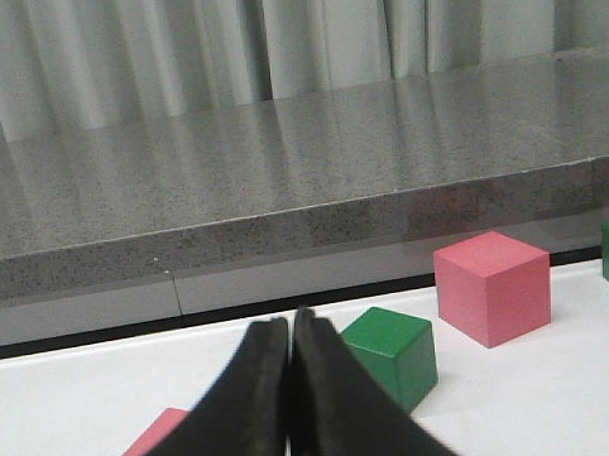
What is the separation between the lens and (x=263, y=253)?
0.55m

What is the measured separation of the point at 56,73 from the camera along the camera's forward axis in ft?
3.59

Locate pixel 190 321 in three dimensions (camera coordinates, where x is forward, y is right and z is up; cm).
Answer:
(57.7, -10.7, -8.7)

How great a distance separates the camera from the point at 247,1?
106.7 centimetres

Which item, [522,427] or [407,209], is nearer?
[522,427]

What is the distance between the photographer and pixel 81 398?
1.607 ft

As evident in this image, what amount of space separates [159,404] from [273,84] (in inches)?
29.57

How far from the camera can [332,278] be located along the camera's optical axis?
0.57 m

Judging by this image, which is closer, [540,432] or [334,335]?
[334,335]

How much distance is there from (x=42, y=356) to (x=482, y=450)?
0.39 meters

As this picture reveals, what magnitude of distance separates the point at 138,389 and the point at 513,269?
30.1 cm

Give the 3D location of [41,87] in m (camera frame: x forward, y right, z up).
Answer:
(1.108, -0.475, 0.253)

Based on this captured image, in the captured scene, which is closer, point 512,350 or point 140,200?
point 512,350

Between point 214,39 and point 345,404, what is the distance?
3.580 ft

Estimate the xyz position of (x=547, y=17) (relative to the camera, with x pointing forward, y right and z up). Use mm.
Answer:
(1102, 427, 371)

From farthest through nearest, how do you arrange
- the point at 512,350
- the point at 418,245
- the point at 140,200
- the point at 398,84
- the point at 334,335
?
the point at 398,84 > the point at 140,200 > the point at 418,245 > the point at 512,350 > the point at 334,335

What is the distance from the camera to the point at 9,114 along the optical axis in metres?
1.08

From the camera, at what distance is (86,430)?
1.481ft

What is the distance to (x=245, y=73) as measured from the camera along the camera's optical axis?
109.4 cm

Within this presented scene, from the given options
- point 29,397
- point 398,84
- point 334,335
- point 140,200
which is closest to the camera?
point 334,335

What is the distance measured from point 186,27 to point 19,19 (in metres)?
0.29

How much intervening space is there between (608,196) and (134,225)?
1.368 ft

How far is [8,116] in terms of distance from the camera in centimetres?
108.2
